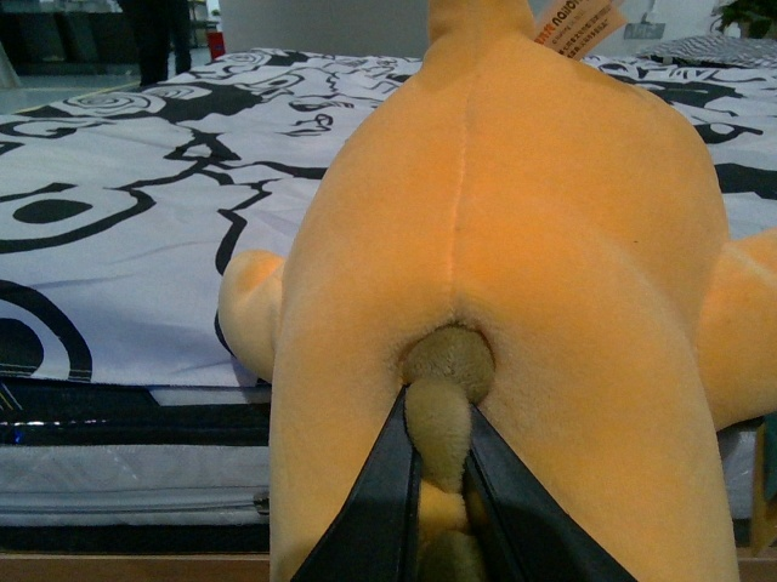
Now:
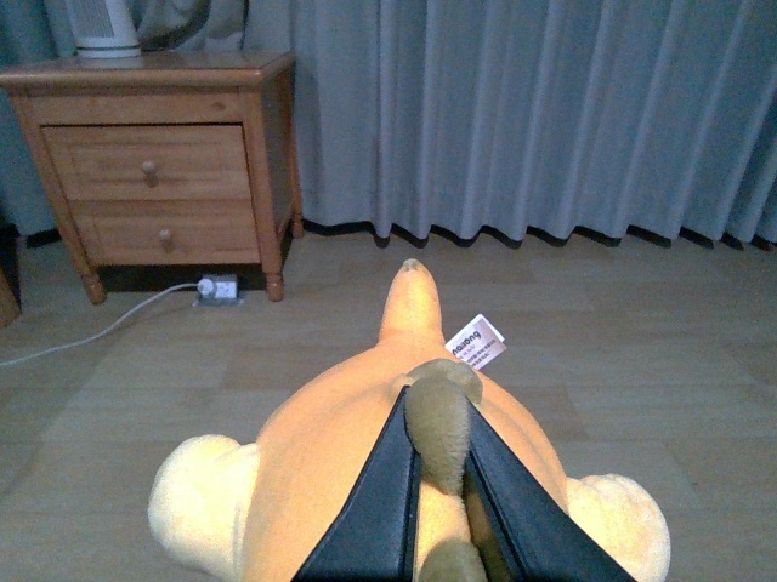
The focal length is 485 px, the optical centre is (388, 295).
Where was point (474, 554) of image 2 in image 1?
on the gripper
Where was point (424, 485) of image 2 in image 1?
moved
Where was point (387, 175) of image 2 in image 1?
hidden
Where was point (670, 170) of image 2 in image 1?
hidden
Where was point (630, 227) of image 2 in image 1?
hidden
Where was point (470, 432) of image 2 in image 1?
on the gripper
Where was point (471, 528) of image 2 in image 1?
on the gripper
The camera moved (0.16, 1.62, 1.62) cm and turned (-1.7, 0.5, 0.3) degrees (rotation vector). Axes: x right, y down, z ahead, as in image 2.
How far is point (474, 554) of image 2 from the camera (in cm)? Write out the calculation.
In image 1: it moves with the camera, so can't triangulate
Depth by eye ≈ 7.6 cm
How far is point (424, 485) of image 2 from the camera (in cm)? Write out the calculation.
In image 1: it moved, so can't triangulate
Depth by eye ≈ 7.9 cm
